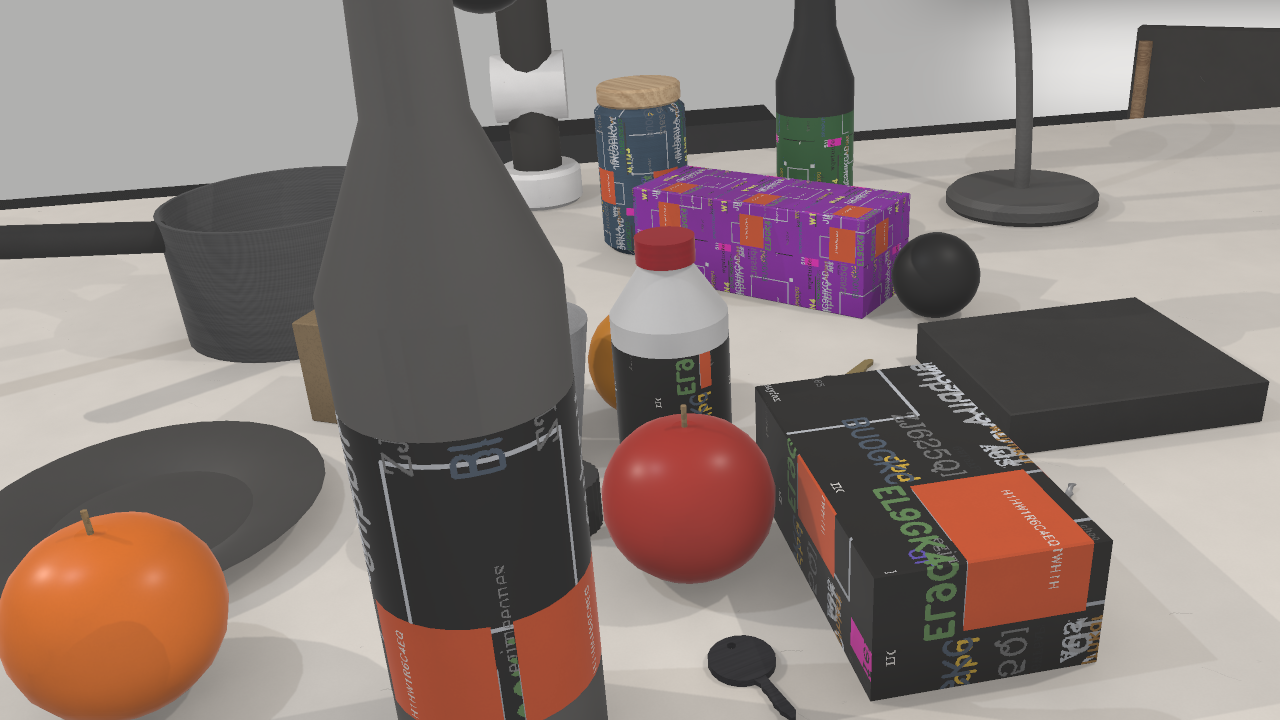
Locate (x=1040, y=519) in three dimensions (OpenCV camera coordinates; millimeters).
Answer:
(154, 61, 419)

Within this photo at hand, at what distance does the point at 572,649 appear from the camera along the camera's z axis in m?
0.365

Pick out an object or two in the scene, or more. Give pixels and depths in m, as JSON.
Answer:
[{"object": "ball", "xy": [936, 275], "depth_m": 0.715}, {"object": "key", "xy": [748, 668], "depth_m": 0.435}]

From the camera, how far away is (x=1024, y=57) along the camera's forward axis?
90.7cm

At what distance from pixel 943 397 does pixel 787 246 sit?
0.906ft

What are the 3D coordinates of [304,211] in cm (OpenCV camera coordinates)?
(-27.1, -12.0, 87.8)

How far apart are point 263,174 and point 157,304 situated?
138mm

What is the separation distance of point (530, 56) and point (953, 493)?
69.0 cm

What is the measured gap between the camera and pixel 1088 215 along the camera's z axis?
929mm

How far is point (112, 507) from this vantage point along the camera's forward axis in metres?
0.581

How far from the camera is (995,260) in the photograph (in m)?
0.845

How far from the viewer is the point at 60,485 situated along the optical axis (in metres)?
0.592

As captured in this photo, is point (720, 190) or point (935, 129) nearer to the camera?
point (720, 190)

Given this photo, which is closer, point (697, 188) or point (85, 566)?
point (85, 566)

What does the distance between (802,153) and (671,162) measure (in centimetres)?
10.9

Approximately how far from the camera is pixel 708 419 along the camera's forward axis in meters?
0.486

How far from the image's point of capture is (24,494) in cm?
58.2

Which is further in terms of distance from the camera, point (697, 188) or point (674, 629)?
point (697, 188)
